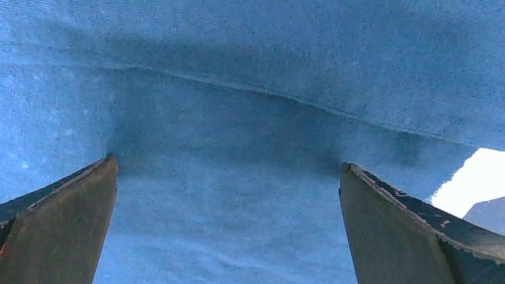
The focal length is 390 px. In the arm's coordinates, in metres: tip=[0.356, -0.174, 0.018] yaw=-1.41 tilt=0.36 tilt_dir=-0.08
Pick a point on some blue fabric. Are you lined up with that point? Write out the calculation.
Blue fabric: at (238, 39)
Going straight down, the gripper lands at: (226, 158)
Gap right in the image ≈ 0.005 m
Gap up in the image ≈ 0.050 m
Image right, in the arm's axes = (cos(yaw), sin(yaw)) = (cos(-1.41), sin(-1.41)) = (0.160, -0.987)
Image up, in the arm's axes = (-sin(yaw), cos(yaw)) = (0.987, 0.160)
Move = gap right × image right + gap up × image up = 0.005 × (0.160, -0.987) + 0.050 × (0.987, 0.160) = (0.050, 0.003) m
New position = tip + move = (0.356, -0.174) + (0.050, 0.003) = (0.406, -0.171) m
Length of the move = √(0.050² + 0.003²) = 0.050 m
Lined up (within 0.02 m)? 0.050 ≥ 0.02, so no
